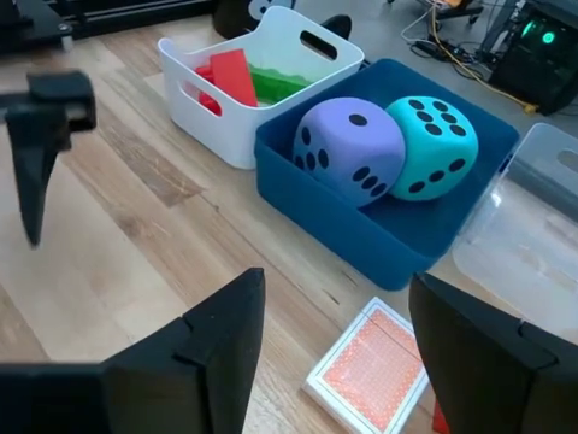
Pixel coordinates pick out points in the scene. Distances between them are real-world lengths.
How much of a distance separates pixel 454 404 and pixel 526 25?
2.996m

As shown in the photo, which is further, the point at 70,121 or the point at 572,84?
the point at 572,84

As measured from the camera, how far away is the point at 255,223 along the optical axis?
36.0 cm

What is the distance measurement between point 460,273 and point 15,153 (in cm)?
36.1

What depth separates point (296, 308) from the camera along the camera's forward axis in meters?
0.313

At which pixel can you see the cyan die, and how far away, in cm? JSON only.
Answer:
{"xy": [435, 130], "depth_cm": 35.7}

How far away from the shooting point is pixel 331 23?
0.590 meters

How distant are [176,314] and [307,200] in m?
0.137

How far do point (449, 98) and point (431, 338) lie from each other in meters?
0.418

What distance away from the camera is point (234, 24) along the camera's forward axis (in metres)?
0.543

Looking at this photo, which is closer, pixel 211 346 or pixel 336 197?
pixel 211 346

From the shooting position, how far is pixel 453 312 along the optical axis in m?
0.079

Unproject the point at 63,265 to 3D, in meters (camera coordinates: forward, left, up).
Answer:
(0.299, 0.169, -0.037)

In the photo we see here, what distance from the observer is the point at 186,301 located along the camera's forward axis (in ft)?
0.979

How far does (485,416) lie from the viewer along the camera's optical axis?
0.226 feet

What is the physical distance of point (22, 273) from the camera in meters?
0.289

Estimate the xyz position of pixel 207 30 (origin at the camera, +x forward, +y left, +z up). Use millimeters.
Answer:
(572, 117, 270)

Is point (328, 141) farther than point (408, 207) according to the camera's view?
No
